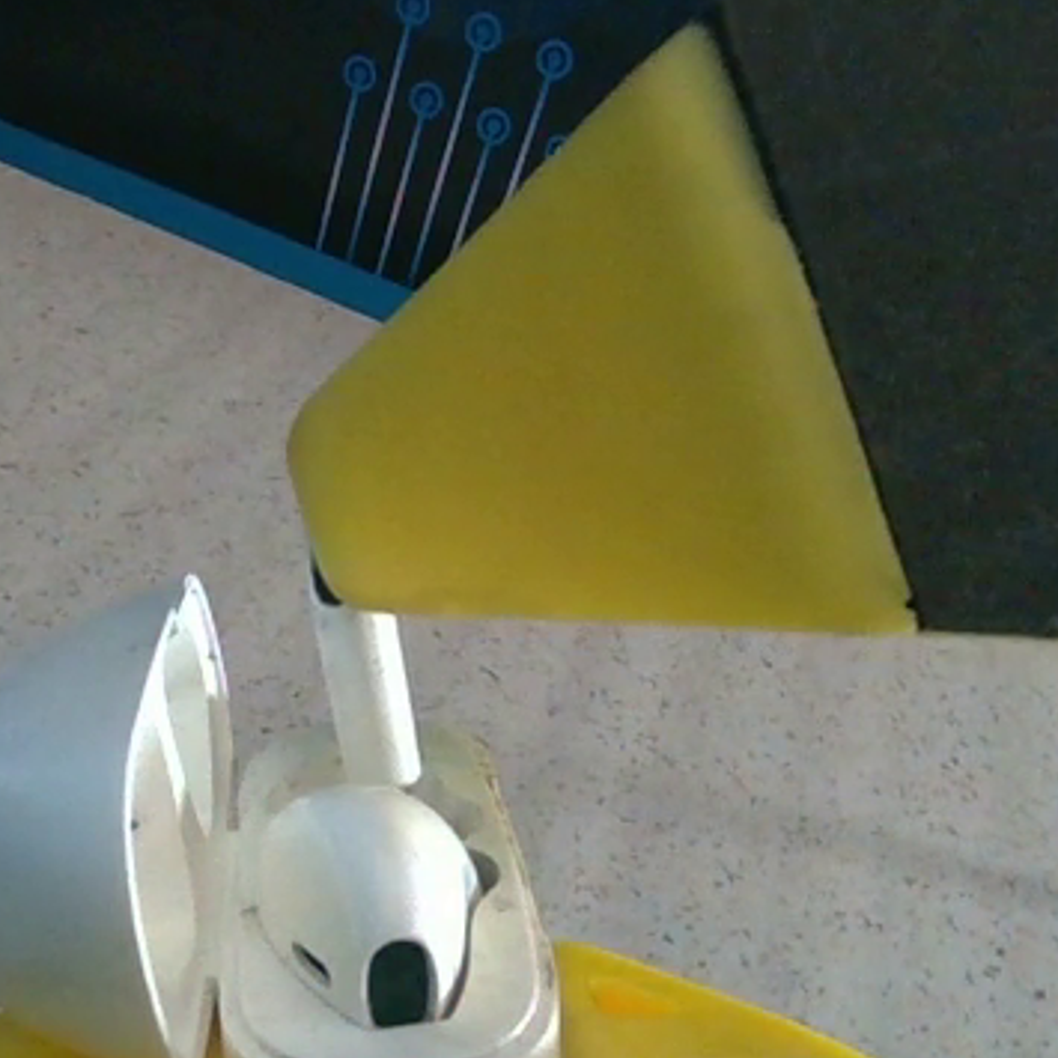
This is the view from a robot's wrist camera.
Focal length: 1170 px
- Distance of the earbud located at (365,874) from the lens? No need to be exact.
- 7 cm
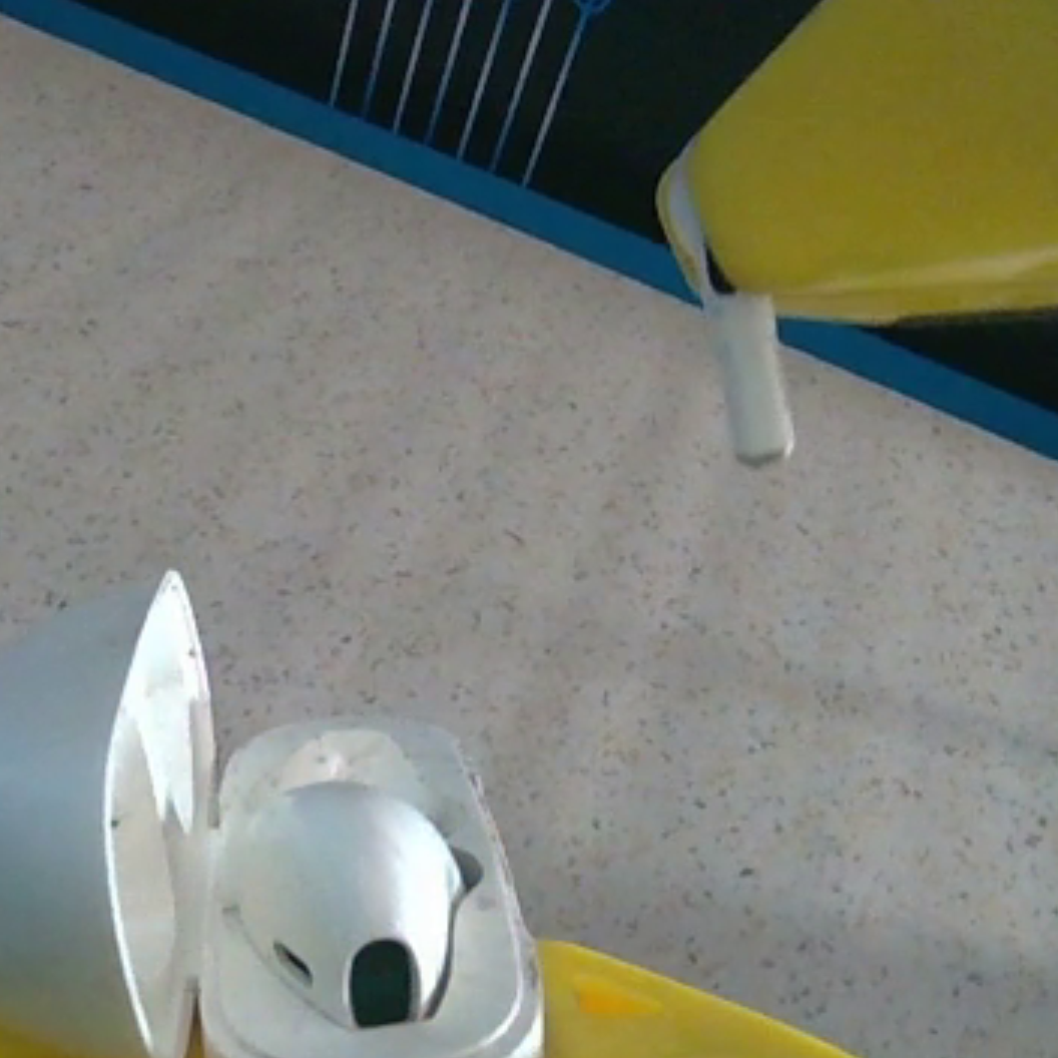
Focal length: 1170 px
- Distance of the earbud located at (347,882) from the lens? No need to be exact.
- 7 cm
